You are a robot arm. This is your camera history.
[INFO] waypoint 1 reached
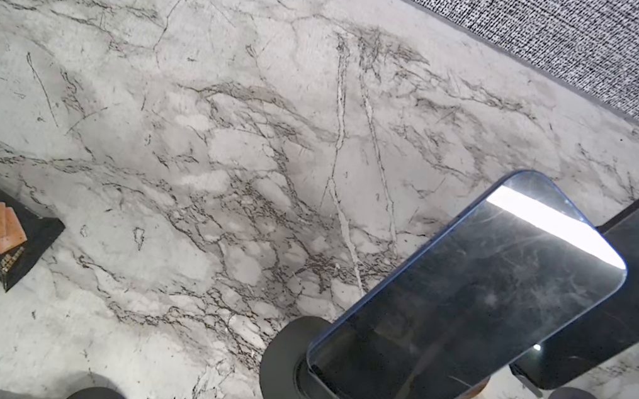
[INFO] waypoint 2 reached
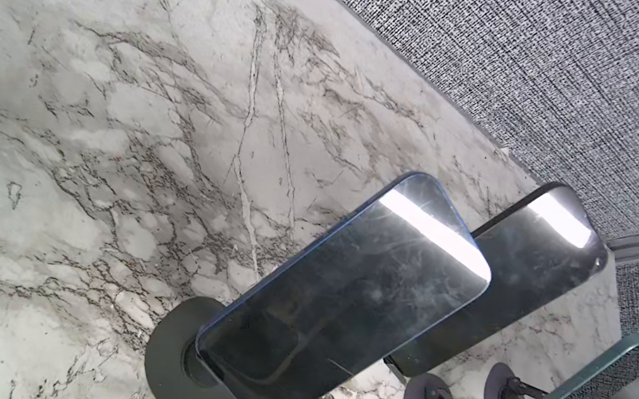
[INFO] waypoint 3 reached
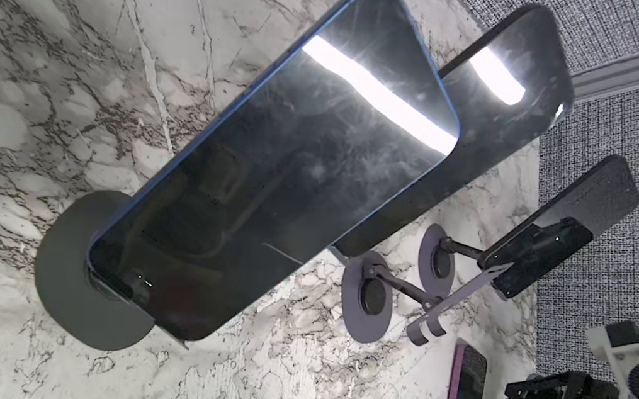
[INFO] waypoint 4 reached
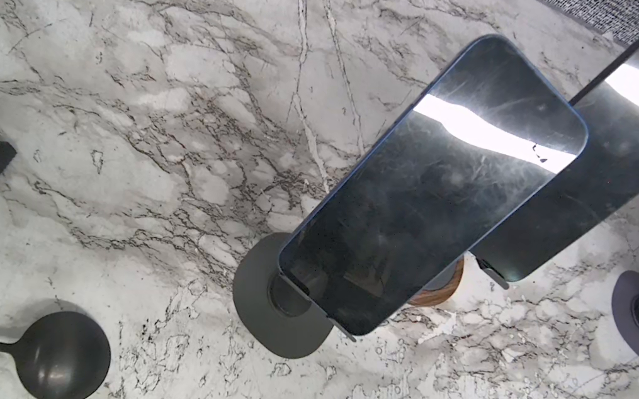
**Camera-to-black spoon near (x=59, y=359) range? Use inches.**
7.7

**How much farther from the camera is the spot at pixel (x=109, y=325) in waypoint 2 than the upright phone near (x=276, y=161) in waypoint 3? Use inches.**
3.1

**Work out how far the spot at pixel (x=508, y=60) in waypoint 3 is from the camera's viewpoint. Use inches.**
9.5

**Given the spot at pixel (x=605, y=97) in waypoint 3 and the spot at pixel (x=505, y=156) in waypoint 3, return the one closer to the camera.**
spot at pixel (x=505, y=156) in waypoint 3

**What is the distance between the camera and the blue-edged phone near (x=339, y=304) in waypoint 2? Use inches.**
8.5

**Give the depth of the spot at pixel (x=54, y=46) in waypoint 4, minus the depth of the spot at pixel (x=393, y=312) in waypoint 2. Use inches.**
1.8

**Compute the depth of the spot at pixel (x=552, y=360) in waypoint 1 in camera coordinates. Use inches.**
11.9

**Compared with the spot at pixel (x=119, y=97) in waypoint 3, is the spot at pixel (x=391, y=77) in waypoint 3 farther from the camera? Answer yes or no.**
no

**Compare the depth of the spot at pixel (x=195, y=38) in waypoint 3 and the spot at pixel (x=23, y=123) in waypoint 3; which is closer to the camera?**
spot at pixel (x=23, y=123) in waypoint 3

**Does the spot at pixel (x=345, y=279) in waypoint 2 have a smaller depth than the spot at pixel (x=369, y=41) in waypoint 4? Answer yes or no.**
yes

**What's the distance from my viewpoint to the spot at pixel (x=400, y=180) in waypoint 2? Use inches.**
8.3

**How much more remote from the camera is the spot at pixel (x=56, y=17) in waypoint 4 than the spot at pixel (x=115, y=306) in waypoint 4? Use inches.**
1.5

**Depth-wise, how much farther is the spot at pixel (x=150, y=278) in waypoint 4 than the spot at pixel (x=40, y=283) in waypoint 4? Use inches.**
1.4

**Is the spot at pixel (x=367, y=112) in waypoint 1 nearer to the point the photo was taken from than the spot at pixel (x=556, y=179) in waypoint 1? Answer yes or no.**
yes

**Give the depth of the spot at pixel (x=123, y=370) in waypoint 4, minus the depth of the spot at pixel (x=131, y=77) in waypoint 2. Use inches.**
-2.7

